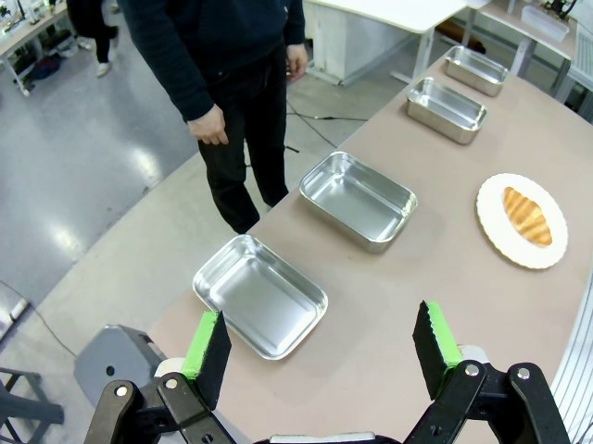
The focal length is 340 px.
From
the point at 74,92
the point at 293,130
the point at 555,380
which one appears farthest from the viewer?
the point at 74,92

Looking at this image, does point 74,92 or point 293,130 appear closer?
point 293,130

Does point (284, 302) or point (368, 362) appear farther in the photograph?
point (284, 302)

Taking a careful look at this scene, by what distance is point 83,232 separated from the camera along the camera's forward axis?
1697 mm

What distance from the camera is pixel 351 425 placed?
0.416 metres

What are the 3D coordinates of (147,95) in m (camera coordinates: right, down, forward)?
(-1.167, -1.028, 2.318)

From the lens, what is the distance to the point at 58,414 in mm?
1106

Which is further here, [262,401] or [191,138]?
[191,138]

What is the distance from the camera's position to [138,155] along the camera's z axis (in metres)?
1.976

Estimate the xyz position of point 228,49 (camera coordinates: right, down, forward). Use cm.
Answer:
(-15.9, -41.2, 69.5)

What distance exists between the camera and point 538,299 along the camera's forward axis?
0.488 m

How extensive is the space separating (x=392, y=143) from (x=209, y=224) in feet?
3.913

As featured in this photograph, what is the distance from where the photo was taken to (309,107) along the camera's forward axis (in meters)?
2.100

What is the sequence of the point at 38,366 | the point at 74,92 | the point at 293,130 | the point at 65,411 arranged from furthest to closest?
1. the point at 74,92
2. the point at 293,130
3. the point at 38,366
4. the point at 65,411

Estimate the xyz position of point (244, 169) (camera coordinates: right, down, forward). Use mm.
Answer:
(-191, -207, 1193)

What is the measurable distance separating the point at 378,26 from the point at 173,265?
6.955 feet

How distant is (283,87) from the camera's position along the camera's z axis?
102.3cm

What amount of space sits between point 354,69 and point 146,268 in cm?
190.7

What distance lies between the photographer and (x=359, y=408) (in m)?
0.429

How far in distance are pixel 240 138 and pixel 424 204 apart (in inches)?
25.55

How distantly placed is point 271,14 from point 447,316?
748mm

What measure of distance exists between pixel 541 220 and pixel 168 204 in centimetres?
171.1

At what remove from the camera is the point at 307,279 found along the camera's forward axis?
478 mm
